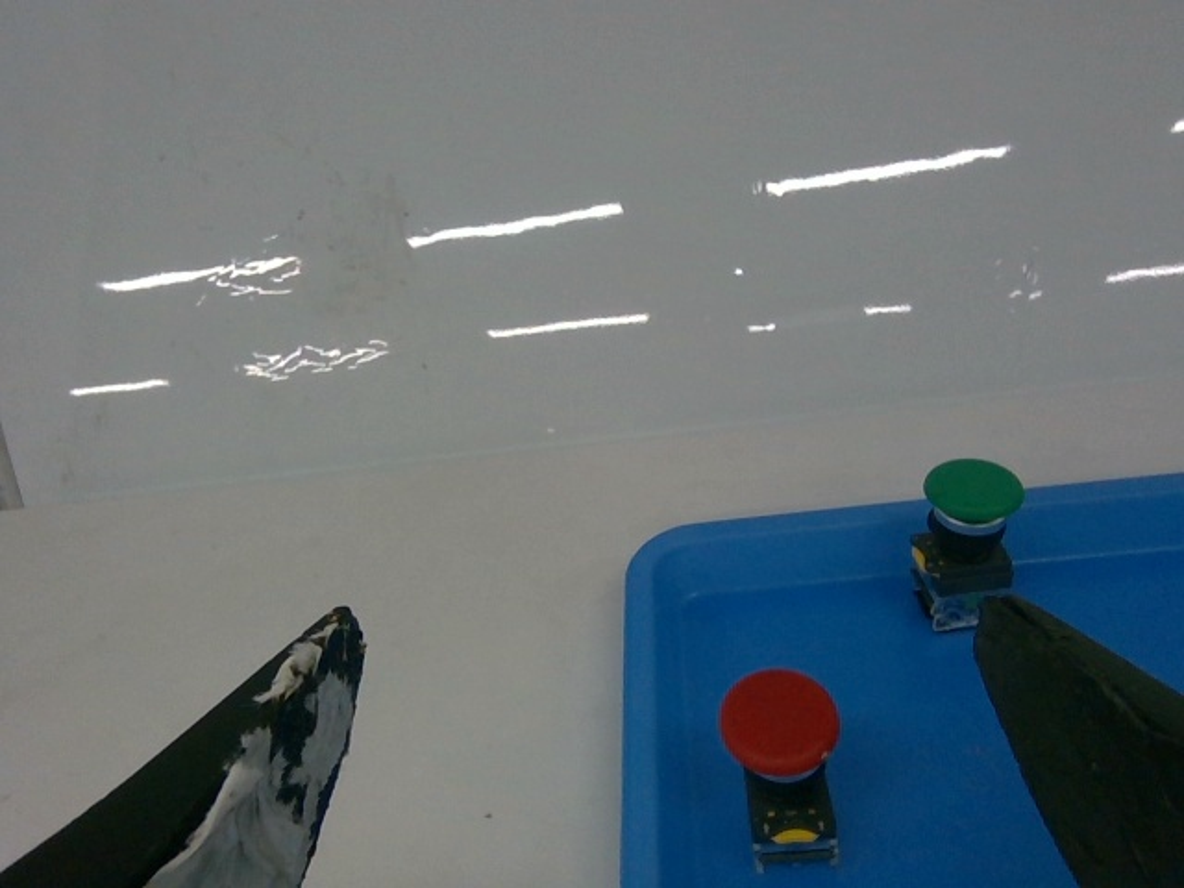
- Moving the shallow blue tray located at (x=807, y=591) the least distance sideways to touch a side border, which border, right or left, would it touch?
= right
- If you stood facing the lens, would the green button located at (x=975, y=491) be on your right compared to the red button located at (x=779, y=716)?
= no
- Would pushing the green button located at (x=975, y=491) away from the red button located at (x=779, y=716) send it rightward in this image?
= yes
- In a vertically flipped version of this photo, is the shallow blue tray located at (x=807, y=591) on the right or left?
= right
